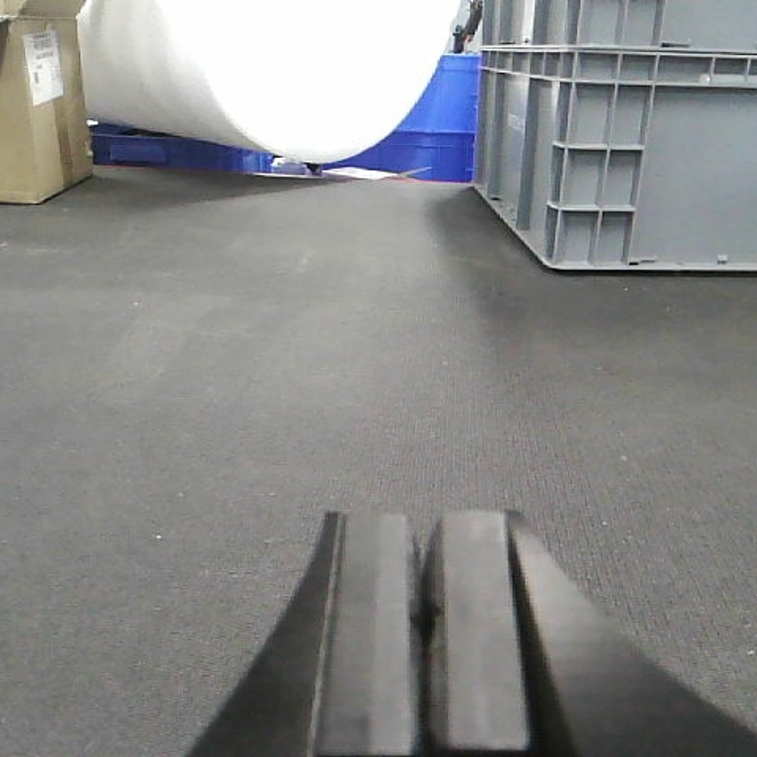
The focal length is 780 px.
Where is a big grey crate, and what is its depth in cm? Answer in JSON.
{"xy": [672, 161], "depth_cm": 81.6}
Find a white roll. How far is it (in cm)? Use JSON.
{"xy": [305, 79], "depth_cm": 118.6}
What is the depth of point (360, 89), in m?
1.266
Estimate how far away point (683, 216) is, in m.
0.835
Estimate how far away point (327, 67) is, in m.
1.205
